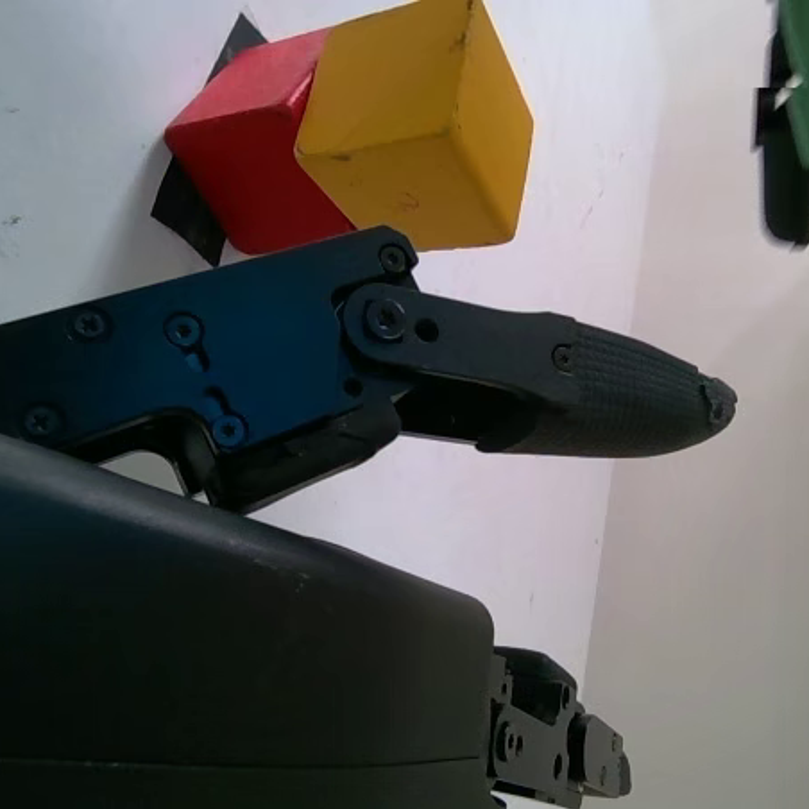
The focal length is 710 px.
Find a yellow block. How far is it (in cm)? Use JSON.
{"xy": [416, 129], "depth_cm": 17.2}
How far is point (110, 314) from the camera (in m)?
0.08
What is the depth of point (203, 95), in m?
0.22
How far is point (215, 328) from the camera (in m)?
0.08
